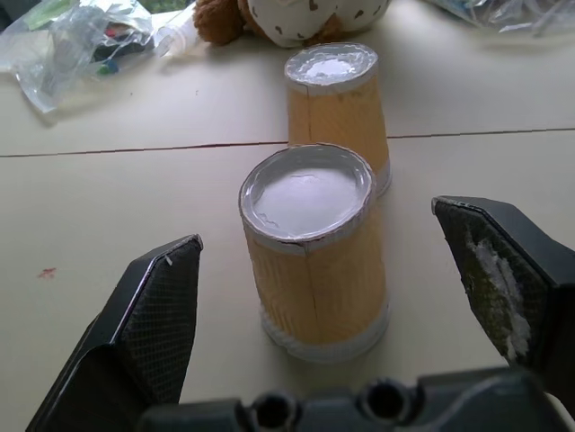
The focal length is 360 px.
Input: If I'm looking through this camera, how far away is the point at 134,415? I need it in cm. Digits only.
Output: 6.2
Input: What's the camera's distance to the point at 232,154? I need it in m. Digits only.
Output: 0.299
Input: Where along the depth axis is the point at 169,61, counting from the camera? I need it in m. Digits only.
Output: 0.460
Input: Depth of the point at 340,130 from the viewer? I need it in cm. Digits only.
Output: 19.8
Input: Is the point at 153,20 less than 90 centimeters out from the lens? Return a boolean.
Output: True
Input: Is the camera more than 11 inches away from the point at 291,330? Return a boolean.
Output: False
